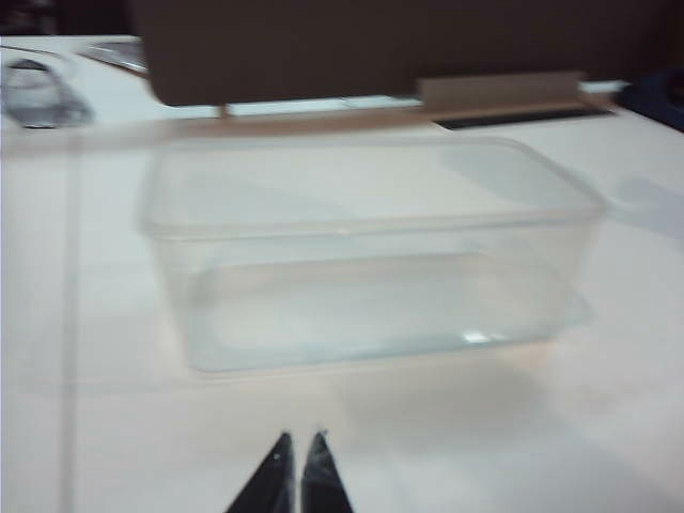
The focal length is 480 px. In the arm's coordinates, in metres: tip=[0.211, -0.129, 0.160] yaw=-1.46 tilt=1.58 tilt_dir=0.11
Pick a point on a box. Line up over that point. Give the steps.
Box: at (363, 251)
Where the gripper would land: below the picture
Offset right in the picture ≈ 0.025 m
Offset up in the picture ≈ 0.321 m
Picture right, in the arm's axes = (cos(yaw), sin(yaw)) = (cos(-1.46), sin(-1.46)) = (0.111, -0.994)
Picture up, in the arm's axes = (-sin(yaw), cos(yaw)) = (0.994, 0.111)
Move = offset right · picture right + offset up · picture up = 0.025 · (0.111, -0.994) + 0.321 · (0.994, 0.111) = (0.322, 0.011) m
Goal = tip + move = (0.211, -0.129) + (0.322, 0.011) = (0.533, -0.118) m
Length of the move = √(0.322² + 0.011²) = 0.322 m
Lined up already (within 0.02 m)? 0.322 ≥ 0.02, so no
